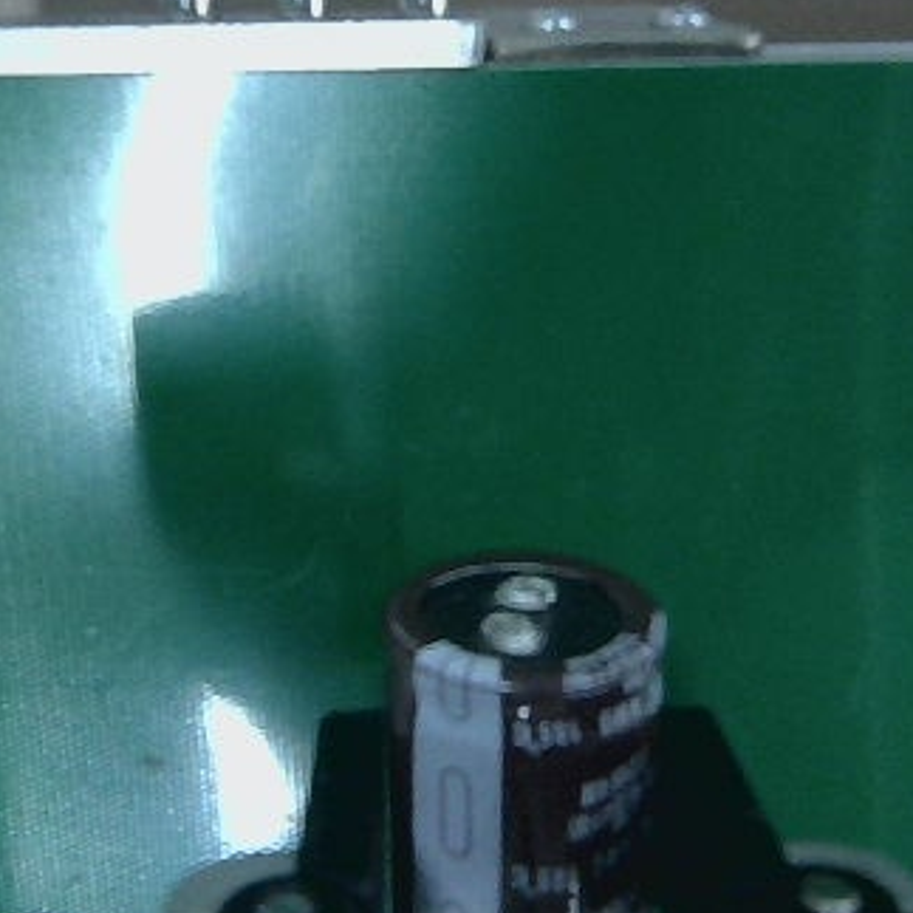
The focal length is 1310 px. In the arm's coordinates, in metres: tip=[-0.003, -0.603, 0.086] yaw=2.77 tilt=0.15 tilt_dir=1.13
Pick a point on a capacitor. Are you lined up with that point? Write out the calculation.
Capacitor: at (527, 657)
Where the gripper would land: (513, 790)
Error right in the picture ≈ 0.000 m
Error up in the picture ≈ 0.031 m
Picture right, in the arm's axes = (cos(yaw), sin(yaw)) = (cos(2.77), sin(2.77)) = (-0.932, 0.363)
Picture up, in the arm's axes = (-sin(yaw), cos(yaw)) = (-0.363, -0.932)
Move = error right × picture right + error up × picture up = 0.000 × (-0.932, 0.363) + 0.031 × (-0.363, -0.932) = (-0.011, -0.029) m
Goal = tip + move = (-0.003, -0.603) + (-0.011, -0.029) = (-0.014, -0.632) m
Distance to move = √((-0.011)² + (-0.029)²) = 0.031 m
Lined up (within 0.02 m)? 0.031 ≥ 0.02, so no
